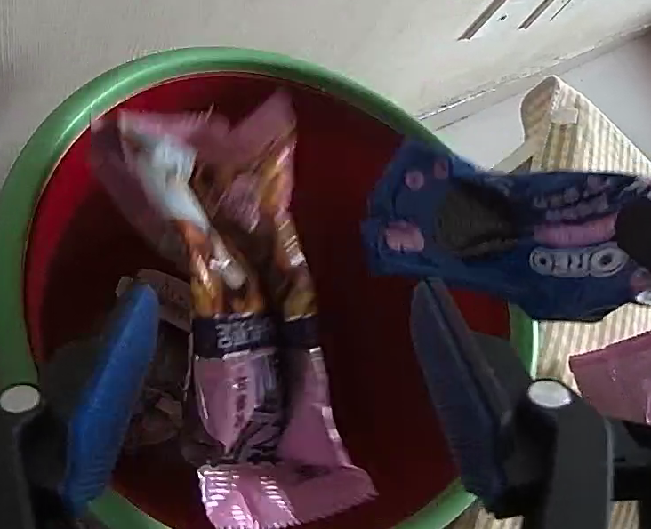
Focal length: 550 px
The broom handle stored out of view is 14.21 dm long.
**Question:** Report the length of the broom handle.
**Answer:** The broom handle is 14.21 dm long.

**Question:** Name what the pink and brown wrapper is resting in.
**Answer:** It is resting in a round container with a red interior and a green rim.

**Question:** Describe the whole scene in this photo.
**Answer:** A round container with a green rim and a red inside holds a crumpled pink and brown snack wrapper, with some darker items beneath it. A blue Oreo wrapper is at the right, overlapping the rim, and a beige checked fabric and part of another pink wrapper lie beyond it. Two gripper fingers with blue pads reach in from the lower left and lower right.

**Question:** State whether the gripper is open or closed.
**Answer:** The gripper is open, with its two fingers spread well apart.

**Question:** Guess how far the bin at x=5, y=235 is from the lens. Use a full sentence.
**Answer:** The bin at x=5, y=235 appears at a camera distance of 16.8 cm.

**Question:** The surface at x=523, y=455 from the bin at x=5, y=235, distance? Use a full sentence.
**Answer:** As the crow flies, the surface at x=523, y=455 to the bin at x=5, y=235 is 17.1 cm.

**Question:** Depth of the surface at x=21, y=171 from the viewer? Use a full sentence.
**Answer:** The picture puts the surface at x=21, y=171 at a depth of 17.8 cm.

